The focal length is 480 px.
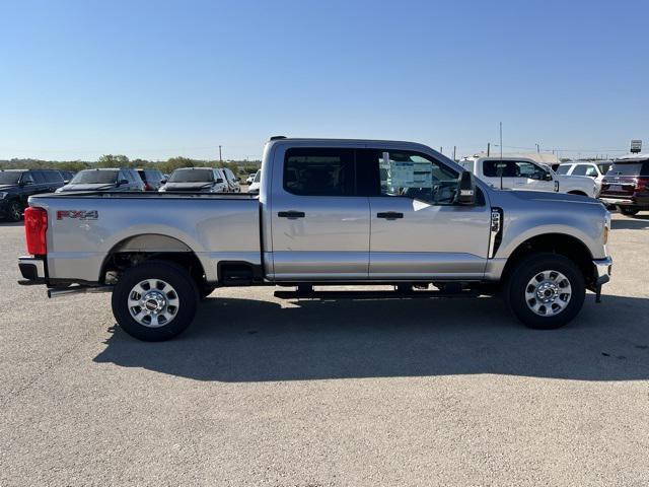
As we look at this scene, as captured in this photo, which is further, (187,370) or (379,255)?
(379,255)

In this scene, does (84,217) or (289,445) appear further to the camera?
(84,217)

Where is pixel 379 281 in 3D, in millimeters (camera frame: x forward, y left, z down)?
(5379, -614, 423)

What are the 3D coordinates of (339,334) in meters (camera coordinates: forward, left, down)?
(5.30, -0.16, 0.99)

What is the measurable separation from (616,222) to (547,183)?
3.43 m

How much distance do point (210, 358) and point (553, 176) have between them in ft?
42.8

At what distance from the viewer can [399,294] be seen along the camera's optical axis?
211 inches

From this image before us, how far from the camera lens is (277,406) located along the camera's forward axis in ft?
12.1

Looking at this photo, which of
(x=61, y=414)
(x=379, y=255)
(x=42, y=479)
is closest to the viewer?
(x=42, y=479)

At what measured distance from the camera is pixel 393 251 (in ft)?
17.3

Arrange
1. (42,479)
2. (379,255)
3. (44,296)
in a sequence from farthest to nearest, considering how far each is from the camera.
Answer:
(44,296) → (379,255) → (42,479)

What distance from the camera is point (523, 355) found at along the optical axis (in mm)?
4660

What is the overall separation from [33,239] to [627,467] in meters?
5.30

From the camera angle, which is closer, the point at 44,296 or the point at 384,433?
the point at 384,433

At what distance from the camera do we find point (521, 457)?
3.00m

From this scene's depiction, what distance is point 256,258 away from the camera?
16.9 feet

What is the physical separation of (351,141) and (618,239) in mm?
9730

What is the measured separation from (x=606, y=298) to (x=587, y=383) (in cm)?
329

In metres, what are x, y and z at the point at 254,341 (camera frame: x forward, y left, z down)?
(5.12, 0.75, 1.04)

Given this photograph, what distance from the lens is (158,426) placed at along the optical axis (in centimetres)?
342

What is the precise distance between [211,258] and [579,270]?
13.4ft

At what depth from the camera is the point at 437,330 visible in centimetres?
545

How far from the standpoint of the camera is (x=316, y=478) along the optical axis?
2816 millimetres
